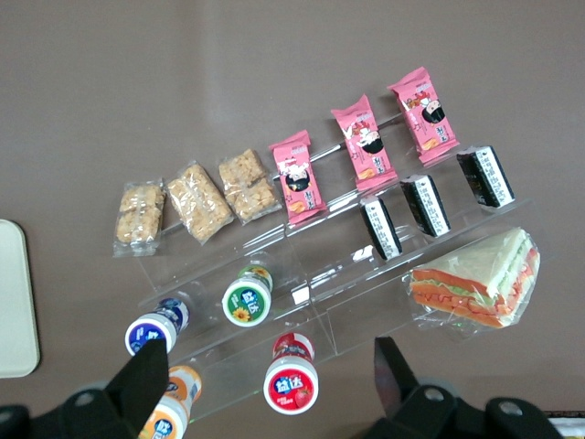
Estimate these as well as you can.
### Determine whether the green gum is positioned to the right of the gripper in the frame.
No.

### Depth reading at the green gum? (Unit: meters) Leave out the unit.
0.410

